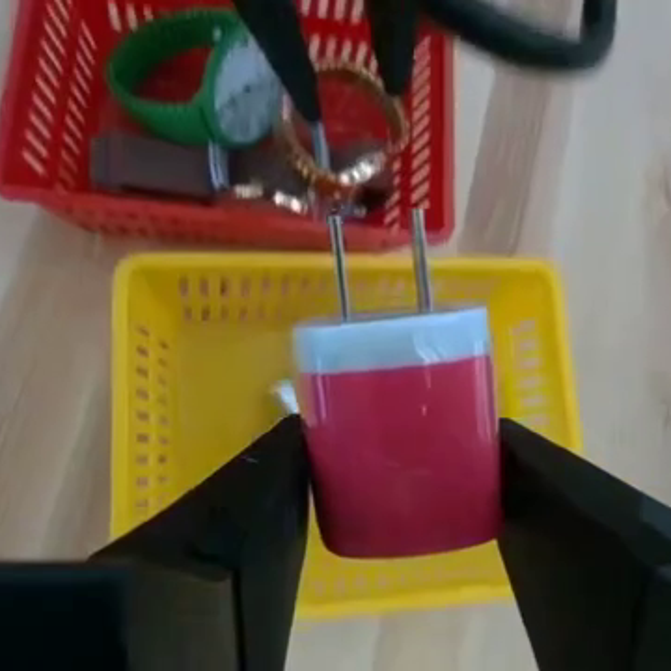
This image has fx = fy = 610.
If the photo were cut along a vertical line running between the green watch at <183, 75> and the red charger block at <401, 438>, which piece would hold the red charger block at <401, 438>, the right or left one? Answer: Right.
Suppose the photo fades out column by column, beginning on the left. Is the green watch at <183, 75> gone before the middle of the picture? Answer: Yes.
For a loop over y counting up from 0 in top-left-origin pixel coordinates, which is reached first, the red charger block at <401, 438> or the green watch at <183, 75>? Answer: The green watch.
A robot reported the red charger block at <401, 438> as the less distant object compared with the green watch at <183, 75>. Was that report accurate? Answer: Yes.
